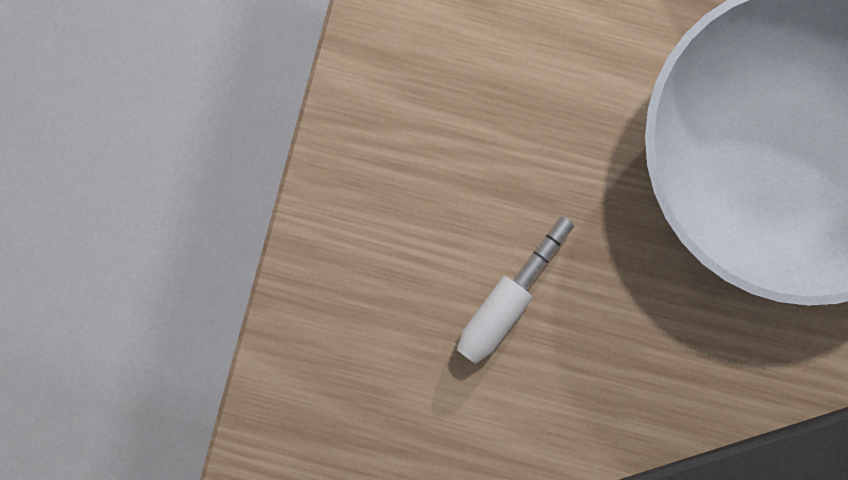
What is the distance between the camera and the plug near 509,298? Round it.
0.34 meters

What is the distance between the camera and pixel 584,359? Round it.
0.36 meters

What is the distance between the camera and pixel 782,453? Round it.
0.34 meters

